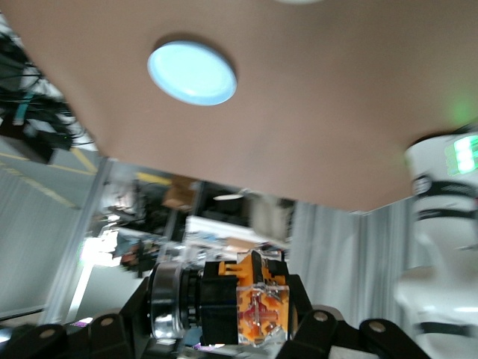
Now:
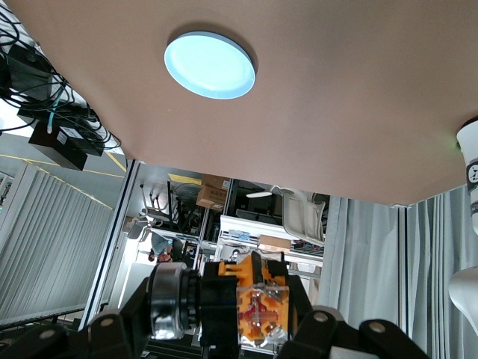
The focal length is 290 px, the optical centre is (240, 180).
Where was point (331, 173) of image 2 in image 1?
[299, 179]
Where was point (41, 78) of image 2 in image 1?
[15, 69]
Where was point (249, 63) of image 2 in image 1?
[230, 74]
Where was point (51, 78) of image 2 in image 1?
[25, 70]
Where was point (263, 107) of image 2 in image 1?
[239, 115]
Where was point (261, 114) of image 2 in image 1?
[237, 120]
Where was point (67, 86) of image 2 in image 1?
[42, 79]
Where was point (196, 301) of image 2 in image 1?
moved
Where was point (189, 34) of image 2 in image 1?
[175, 43]
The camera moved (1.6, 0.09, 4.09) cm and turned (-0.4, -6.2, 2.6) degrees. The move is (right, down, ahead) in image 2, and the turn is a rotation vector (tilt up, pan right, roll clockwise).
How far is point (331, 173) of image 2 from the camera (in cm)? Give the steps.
In image 1: (299, 179)
Lens distortion: small
With the camera's turn undone = (299, 179) rotated by (0.4, 6.2, -2.6) degrees = (332, 173)
Disparity in x = 332 - 331 = 1 px, too small to triangulate
Depth: about 101.6 cm
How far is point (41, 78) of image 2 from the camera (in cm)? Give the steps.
In image 1: (15, 69)
Lens distortion: small
With the camera's turn undone = (15, 69) rotated by (0.4, 6.2, -2.6) degrees = (57, 84)
Disparity in x = 57 - 41 = 16 px
Pixels from centre = 57 - 240 = -183 px
Depth = (focal length * move right - pixels from centre * move ahead) / disparity = (290 * 1.6 - (-183) * 4.09) / 16 = (464 - (-748.47)) / 16 = 1212.47 / 16 = 75.8 cm
